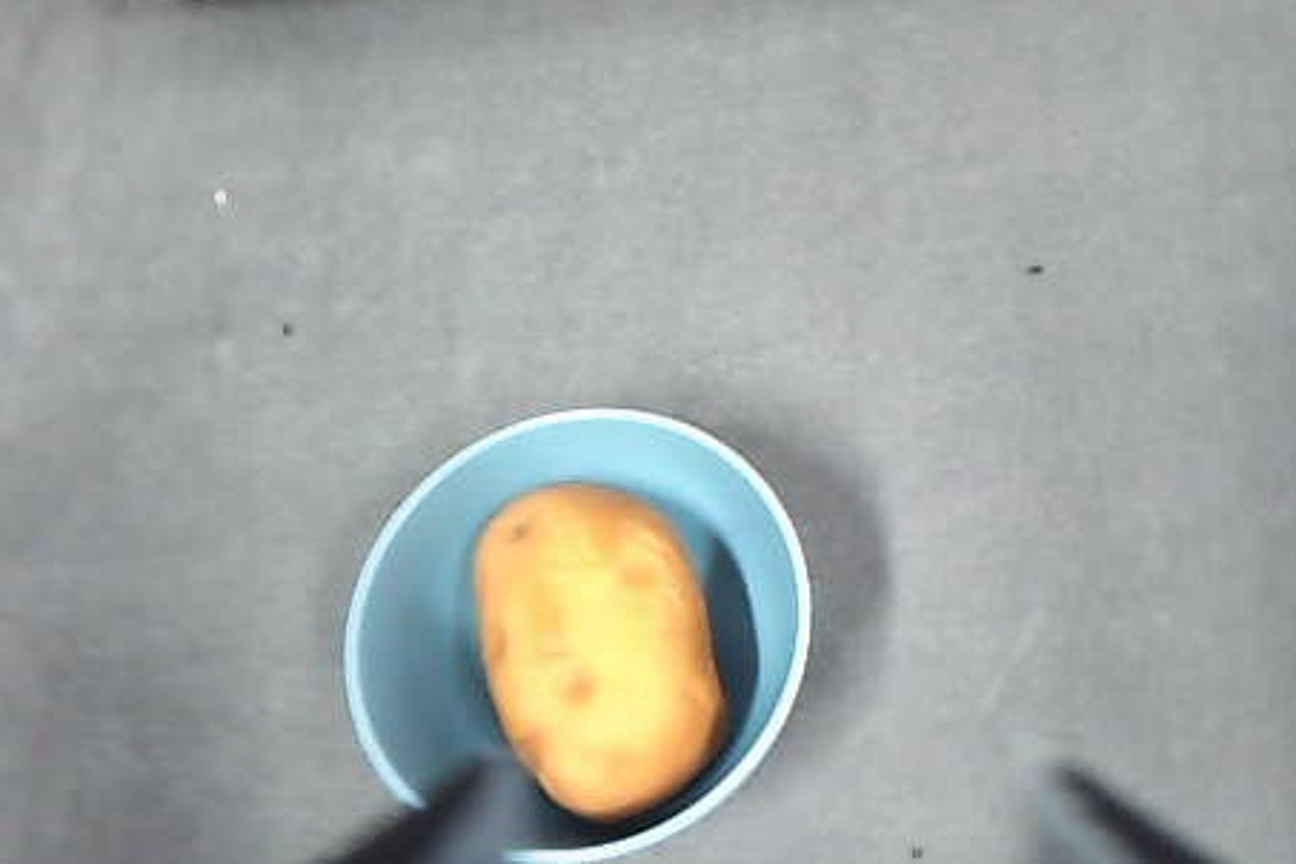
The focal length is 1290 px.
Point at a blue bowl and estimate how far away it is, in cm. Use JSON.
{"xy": [413, 602], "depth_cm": 34.7}
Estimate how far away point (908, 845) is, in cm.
35.0
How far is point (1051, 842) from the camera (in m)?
0.121
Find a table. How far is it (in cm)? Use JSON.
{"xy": [1280, 367], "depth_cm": 38.5}
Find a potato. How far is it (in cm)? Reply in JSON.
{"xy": [599, 645], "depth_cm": 31.9}
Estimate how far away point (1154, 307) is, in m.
0.397
